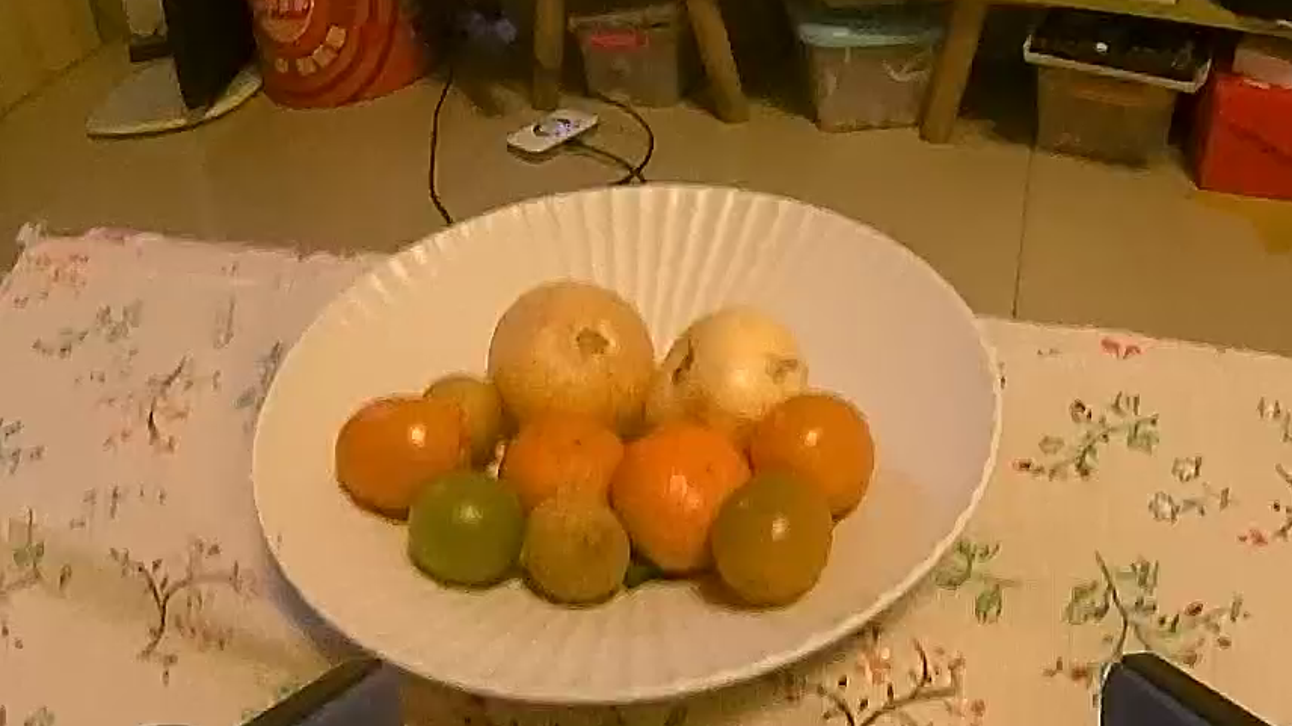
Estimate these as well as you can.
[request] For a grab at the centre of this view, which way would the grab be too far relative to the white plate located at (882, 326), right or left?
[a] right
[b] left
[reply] b
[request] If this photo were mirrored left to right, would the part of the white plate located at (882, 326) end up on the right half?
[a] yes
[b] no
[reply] b
